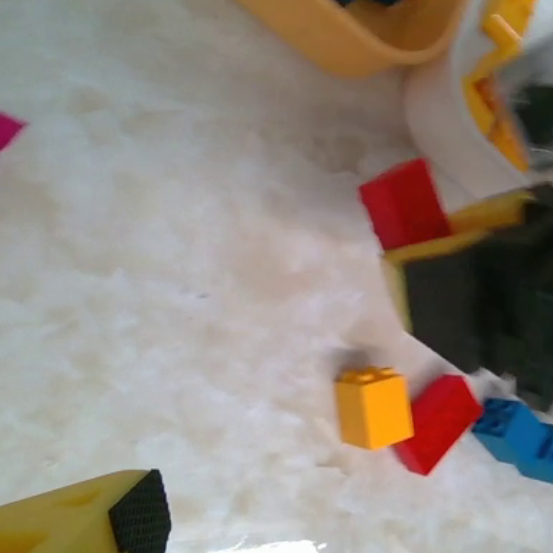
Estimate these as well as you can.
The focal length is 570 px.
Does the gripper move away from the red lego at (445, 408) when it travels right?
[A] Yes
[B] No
B
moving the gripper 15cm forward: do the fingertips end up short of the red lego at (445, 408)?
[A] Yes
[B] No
A
